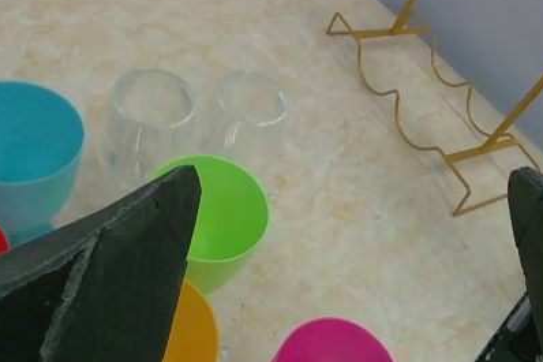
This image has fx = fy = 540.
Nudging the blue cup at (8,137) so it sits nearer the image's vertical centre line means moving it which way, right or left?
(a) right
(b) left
a
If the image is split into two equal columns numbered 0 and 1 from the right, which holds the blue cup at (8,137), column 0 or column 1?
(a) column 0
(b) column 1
b
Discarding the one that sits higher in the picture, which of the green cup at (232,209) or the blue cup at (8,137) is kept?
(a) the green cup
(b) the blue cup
a
